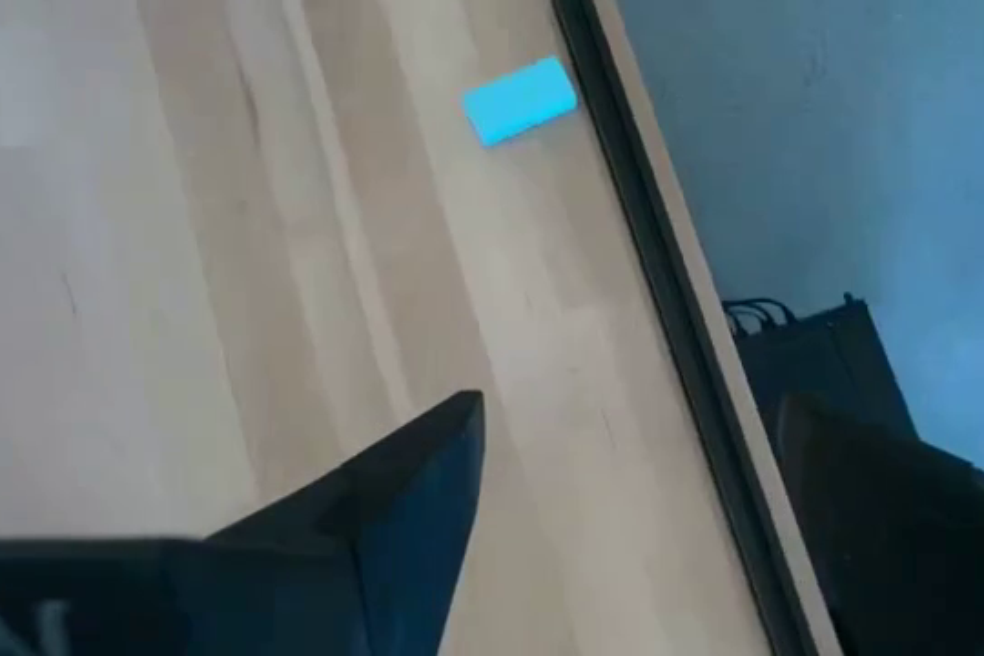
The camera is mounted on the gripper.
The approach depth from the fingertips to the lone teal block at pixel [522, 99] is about 27 centimetres.
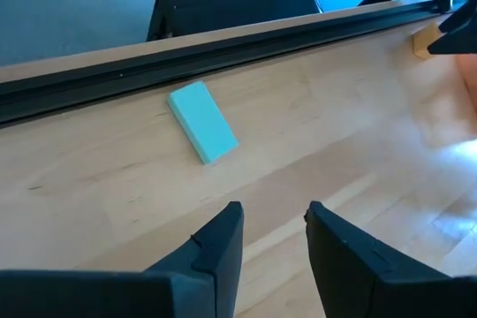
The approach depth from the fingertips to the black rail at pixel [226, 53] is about 16 centimetres.
